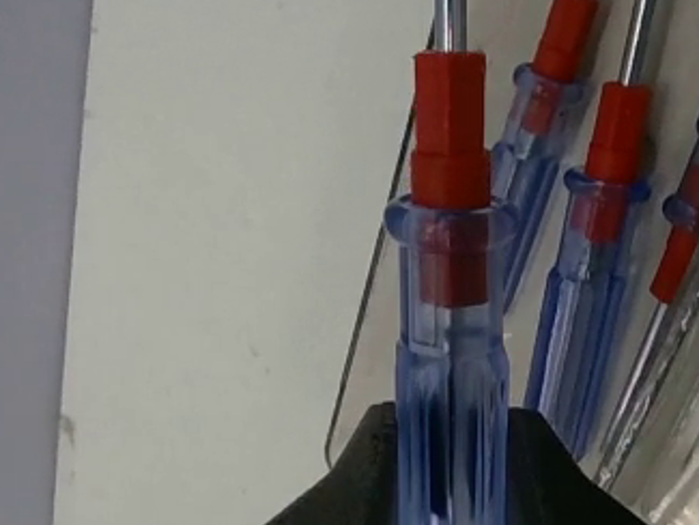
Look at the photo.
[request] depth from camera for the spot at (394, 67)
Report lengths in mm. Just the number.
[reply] 274
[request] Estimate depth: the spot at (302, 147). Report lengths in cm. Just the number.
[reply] 30.7
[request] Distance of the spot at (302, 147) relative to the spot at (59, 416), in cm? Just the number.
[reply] 23.0
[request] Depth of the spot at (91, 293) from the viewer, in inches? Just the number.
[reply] 16.1
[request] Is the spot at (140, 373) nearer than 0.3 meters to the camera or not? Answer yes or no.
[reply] No.
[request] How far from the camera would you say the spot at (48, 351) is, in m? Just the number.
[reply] 0.428
